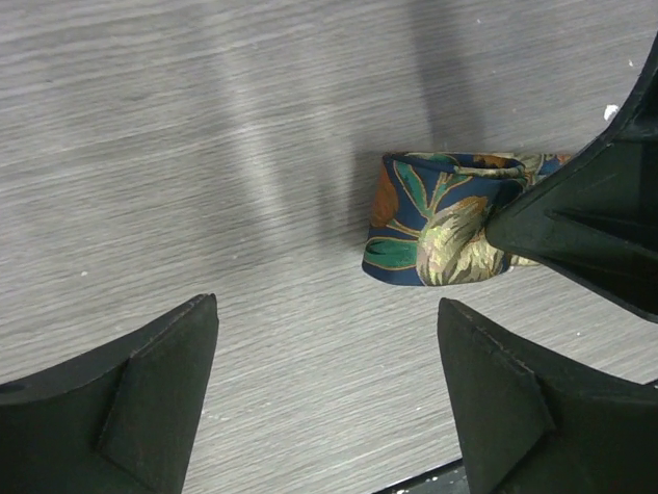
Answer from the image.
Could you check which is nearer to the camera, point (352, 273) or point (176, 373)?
Point (176, 373).
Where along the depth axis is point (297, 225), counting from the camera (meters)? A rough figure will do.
0.22 meters.
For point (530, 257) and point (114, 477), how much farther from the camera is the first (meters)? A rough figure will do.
0.11 meters.
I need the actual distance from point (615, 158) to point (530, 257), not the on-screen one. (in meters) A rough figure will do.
0.06 meters.
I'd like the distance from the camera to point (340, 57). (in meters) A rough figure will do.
0.21 meters.
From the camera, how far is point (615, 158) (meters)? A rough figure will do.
0.14 meters.
